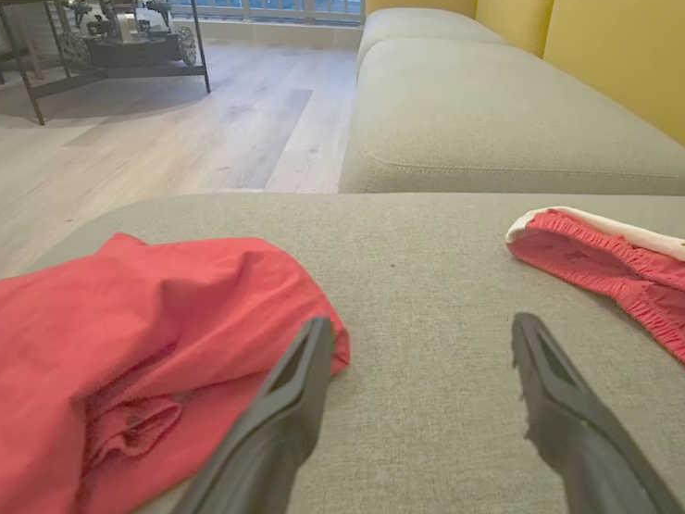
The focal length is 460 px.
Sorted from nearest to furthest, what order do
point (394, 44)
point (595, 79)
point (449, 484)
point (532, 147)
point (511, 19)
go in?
point (449, 484) < point (532, 147) < point (595, 79) < point (394, 44) < point (511, 19)

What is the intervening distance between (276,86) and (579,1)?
54.04 inches

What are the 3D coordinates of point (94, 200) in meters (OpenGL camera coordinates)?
(-0.609, 0.141, -1.225)

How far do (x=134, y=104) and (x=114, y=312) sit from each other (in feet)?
6.281

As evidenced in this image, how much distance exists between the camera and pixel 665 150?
2.045 ft

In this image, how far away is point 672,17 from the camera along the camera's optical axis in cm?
70.2

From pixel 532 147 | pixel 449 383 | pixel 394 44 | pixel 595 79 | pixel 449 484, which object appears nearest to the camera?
pixel 449 484

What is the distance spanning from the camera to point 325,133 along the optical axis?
1594mm

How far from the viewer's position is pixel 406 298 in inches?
11.34

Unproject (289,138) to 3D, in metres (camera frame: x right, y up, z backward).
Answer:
(-0.174, 0.398, -1.563)

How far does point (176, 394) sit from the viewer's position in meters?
0.216

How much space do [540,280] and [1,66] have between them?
262.5 cm

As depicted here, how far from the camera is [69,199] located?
1.235 meters

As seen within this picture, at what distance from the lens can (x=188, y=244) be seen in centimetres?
26.5

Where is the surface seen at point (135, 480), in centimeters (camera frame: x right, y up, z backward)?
(-8.2, -8.9, -19.3)

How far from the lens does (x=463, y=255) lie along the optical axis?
0.326 m

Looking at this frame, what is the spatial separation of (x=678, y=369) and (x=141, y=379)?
0.877ft

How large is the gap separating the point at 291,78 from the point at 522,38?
116.0 cm

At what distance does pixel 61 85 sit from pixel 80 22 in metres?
0.651

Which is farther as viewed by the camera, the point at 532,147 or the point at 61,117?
the point at 61,117

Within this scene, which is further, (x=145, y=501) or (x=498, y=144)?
(x=498, y=144)

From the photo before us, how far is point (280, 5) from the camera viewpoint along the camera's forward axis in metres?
2.991

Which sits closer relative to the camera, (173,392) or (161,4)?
(173,392)
